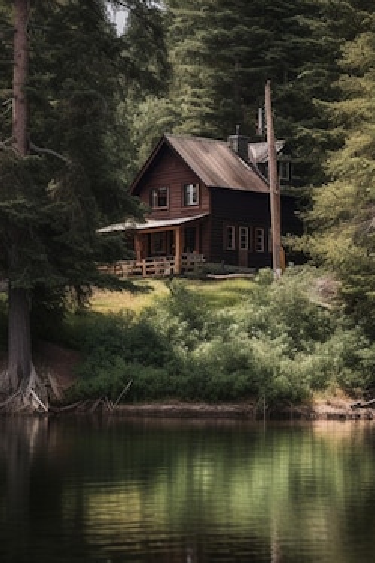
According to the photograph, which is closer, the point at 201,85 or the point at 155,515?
the point at 155,515

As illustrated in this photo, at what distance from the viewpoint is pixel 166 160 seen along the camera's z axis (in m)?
67.2

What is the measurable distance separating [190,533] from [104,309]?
36.7 meters

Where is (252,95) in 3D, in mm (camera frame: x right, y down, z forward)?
(4497, -12930, 77449)

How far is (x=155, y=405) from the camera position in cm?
3967

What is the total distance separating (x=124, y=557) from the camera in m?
12.0

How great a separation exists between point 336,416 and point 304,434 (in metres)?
7.60

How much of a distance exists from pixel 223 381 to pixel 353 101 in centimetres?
1716

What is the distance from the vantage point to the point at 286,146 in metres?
69.6

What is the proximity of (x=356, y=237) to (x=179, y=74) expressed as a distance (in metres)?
35.2

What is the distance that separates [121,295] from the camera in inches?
2107

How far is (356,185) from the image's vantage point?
45.0 metres

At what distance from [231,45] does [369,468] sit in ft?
184

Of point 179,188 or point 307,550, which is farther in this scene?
point 179,188

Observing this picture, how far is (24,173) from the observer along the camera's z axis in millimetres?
39608

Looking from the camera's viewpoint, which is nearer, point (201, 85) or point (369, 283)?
point (369, 283)

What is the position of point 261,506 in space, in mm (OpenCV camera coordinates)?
(1086, 3321, 16517)

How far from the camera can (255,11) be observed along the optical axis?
74885 millimetres

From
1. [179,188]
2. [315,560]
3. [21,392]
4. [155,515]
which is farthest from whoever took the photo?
[179,188]

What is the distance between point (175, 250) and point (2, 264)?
26105 mm

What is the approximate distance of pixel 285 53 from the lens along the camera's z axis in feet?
237

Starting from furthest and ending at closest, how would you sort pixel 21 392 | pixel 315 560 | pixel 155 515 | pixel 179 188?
pixel 179 188 > pixel 21 392 > pixel 155 515 > pixel 315 560

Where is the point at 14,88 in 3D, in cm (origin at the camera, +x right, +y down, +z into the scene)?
(-643, -719, 4105)
